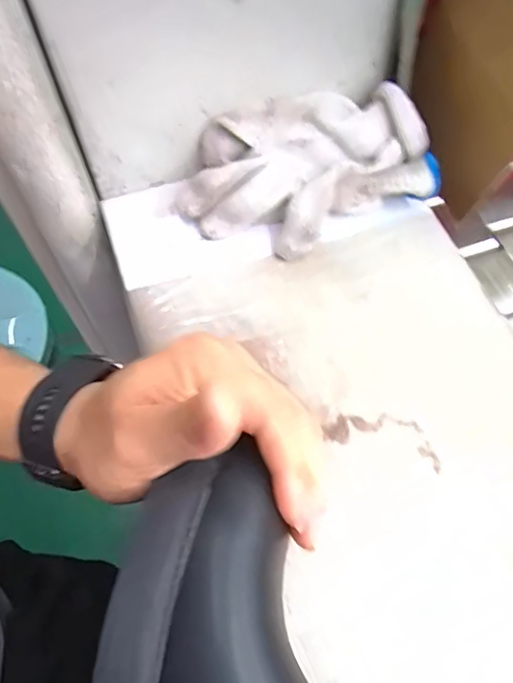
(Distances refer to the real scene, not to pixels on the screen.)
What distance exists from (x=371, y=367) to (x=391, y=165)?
158 mm

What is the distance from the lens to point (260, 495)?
20.9 centimetres

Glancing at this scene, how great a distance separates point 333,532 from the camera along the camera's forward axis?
0.291 m

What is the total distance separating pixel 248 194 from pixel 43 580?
349mm

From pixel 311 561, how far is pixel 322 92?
1.087 feet

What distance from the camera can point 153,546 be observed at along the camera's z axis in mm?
185

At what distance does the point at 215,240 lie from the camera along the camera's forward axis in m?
0.383

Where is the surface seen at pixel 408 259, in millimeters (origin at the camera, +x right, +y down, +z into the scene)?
(114, -62, 379)

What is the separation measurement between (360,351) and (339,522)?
113 mm

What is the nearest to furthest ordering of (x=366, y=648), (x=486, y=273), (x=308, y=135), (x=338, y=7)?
(x=366, y=648)
(x=338, y=7)
(x=308, y=135)
(x=486, y=273)

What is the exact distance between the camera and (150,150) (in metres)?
0.379

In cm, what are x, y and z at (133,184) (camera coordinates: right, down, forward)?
(-9.7, -12.5, 40.0)

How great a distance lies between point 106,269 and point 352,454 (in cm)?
26.3

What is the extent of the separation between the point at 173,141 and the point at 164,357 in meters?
0.228

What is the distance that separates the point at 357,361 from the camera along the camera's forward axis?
33.9 centimetres

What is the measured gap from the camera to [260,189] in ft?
1.209

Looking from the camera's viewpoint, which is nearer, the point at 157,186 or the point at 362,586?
the point at 362,586

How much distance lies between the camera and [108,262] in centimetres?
42.9

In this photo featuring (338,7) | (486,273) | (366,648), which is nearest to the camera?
(366,648)

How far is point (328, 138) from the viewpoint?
37.8 centimetres

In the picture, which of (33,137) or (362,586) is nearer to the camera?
(362,586)

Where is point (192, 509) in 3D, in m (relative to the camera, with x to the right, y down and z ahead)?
(-0.025, 0.065, 0.194)

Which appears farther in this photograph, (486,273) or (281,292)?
(486,273)
